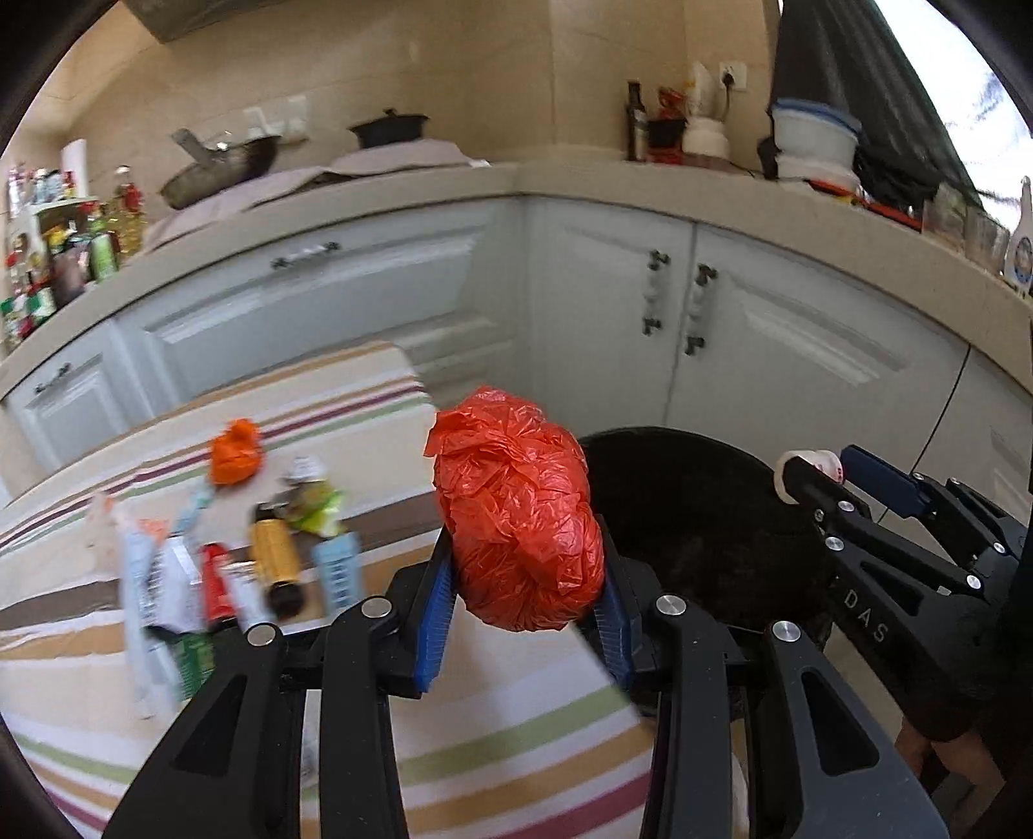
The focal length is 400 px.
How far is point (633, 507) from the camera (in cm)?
39.4
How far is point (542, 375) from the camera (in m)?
0.865
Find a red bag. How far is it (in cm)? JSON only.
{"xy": [511, 473], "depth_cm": 10.5}
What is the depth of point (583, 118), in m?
0.662
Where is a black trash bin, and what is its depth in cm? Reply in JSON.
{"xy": [690, 505], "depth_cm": 37.9}
